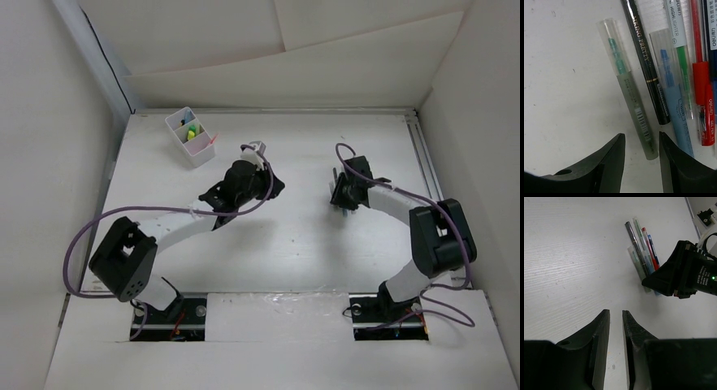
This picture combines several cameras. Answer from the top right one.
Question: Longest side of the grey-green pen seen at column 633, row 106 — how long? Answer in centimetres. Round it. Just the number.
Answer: 12

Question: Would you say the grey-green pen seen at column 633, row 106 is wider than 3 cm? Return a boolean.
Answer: false

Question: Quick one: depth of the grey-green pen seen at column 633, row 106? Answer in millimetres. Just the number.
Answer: 148

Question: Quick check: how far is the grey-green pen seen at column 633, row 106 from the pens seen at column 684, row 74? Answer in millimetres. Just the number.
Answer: 47

